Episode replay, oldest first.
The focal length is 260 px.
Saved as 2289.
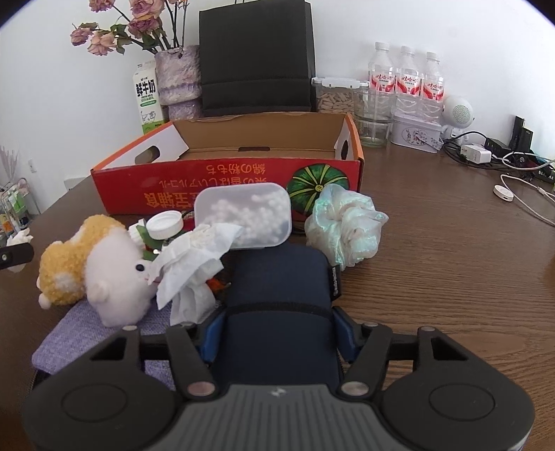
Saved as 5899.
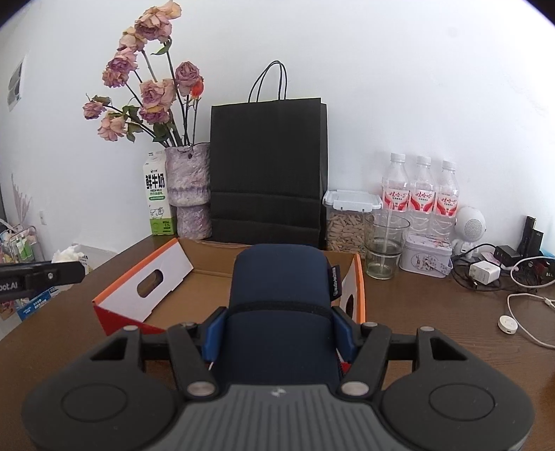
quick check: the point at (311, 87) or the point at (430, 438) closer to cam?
point at (430, 438)
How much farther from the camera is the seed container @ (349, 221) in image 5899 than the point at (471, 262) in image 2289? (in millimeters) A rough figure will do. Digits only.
308
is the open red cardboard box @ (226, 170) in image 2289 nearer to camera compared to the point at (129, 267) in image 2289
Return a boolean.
false
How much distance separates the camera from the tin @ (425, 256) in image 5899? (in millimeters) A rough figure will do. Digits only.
460
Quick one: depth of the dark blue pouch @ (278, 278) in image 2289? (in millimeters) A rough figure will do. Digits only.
139
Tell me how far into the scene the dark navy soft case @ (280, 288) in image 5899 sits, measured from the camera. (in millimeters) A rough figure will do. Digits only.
133
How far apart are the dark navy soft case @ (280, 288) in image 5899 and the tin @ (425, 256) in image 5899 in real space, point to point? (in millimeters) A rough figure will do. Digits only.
439
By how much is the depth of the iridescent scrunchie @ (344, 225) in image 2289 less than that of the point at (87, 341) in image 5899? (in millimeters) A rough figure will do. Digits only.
105
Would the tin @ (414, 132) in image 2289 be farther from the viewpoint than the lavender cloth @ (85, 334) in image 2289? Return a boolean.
true
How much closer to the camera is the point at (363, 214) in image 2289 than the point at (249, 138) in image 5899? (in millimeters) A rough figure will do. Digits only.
346
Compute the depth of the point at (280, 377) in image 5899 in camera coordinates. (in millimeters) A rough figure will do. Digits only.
94
